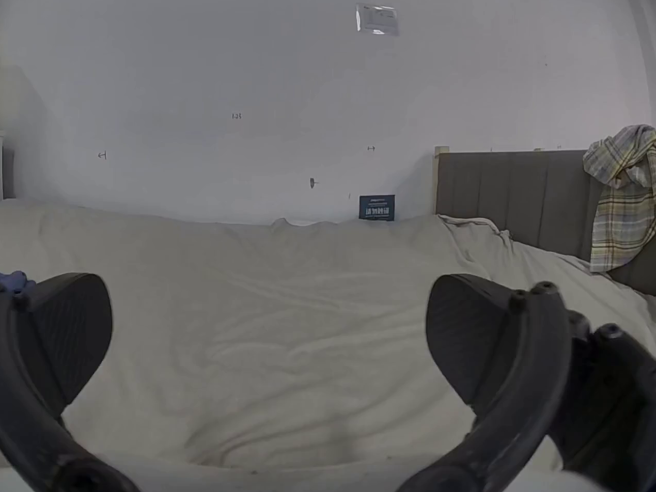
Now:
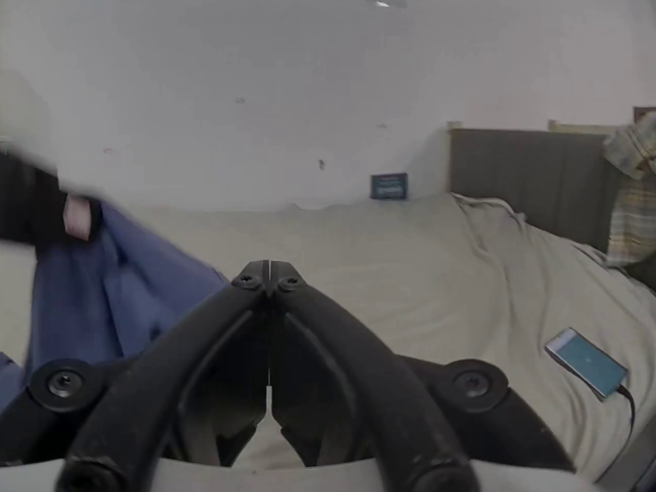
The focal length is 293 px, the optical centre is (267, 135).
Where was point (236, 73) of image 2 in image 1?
[235, 89]
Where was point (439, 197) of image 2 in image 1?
[426, 218]
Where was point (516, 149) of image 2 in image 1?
[500, 170]
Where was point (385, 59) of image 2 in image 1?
[377, 85]
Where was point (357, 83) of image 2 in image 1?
[350, 106]
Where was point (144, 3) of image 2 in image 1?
[151, 15]
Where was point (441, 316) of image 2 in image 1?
hidden
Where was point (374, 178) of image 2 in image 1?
[362, 199]
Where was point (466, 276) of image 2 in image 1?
hidden
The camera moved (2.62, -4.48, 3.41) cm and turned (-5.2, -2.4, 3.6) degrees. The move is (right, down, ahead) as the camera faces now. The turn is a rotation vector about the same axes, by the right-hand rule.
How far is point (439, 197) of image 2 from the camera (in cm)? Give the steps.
Match in image 1: (426, 218)
Lens distortion: too large to triangulate
Depth by eye ≈ 103.3 cm
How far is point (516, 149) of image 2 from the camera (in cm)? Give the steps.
Match in image 1: (500, 170)
Lens distortion: too large to triangulate
Depth by eye ≈ 69.8 cm
